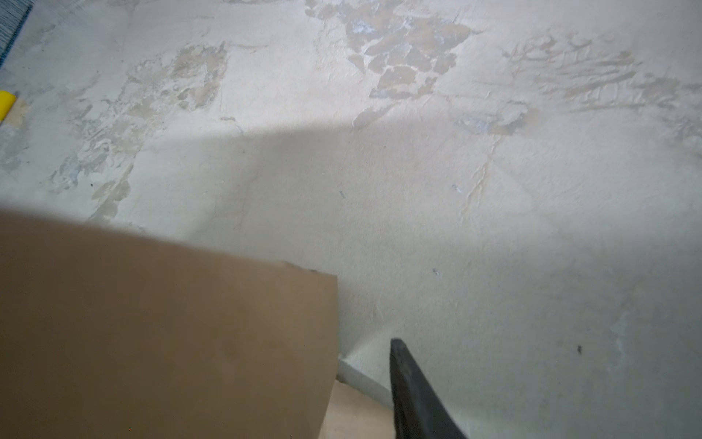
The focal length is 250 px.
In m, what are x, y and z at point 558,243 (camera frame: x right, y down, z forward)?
(0.124, 0.014, 0.144)

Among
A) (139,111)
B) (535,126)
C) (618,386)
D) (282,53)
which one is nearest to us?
(618,386)

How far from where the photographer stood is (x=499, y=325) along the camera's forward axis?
139 mm

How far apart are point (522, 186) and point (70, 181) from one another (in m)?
0.425

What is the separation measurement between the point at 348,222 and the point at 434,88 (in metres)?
0.118

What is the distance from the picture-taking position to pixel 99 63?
317 millimetres

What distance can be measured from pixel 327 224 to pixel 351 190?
0.097ft

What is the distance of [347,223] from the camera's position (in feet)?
0.582

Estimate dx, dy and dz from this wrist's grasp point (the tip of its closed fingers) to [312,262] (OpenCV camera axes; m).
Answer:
(-0.025, -0.021, 0.081)

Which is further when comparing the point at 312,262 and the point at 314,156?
the point at 314,156

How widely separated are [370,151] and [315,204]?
5.7cm

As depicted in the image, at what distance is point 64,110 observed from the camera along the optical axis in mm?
306

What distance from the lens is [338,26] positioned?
23.3 centimetres

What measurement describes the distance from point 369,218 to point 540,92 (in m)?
0.144

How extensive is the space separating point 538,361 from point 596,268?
0.058 meters

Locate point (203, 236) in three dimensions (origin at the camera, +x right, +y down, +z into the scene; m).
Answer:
(-0.118, 0.015, 0.204)

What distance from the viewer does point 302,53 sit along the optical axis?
0.769ft

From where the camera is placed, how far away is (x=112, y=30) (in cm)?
33.3

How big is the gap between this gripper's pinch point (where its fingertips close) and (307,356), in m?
0.020

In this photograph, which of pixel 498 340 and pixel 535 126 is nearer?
pixel 498 340

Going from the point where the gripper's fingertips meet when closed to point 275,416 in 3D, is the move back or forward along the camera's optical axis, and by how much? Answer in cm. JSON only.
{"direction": "back", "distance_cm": 3.3}

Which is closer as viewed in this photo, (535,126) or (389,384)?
(389,384)

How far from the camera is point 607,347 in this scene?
12.6 centimetres

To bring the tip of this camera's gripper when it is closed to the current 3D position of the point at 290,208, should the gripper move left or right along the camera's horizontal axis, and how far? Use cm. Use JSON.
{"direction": "left", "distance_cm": 4.4}

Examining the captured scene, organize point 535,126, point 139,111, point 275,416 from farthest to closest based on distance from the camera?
1. point 139,111
2. point 535,126
3. point 275,416

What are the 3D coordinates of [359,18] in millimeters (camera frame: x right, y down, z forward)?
(12, -172, 229)

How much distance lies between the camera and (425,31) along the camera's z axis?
20.8cm
